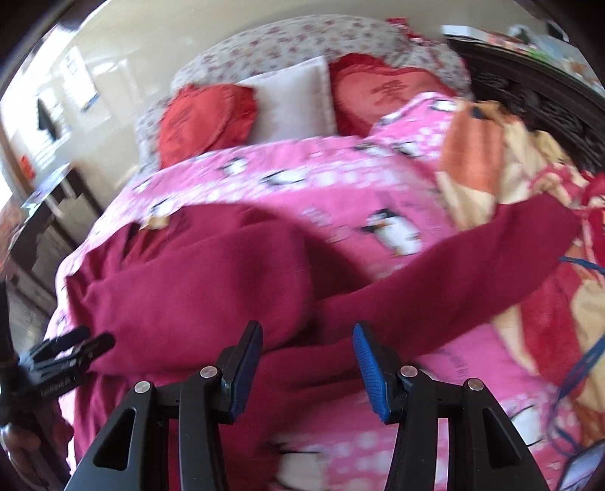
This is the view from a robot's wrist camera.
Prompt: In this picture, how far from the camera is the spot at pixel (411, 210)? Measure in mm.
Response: 187 millimeters

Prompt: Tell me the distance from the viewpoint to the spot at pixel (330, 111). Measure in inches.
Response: 22.6 inches

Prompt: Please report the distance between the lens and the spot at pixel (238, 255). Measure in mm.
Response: 174 millimeters

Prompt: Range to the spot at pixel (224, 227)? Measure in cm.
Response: 20.0 centimeters

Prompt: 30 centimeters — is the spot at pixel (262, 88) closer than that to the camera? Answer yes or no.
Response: no

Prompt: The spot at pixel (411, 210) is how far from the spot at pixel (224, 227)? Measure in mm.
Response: 168 millimeters

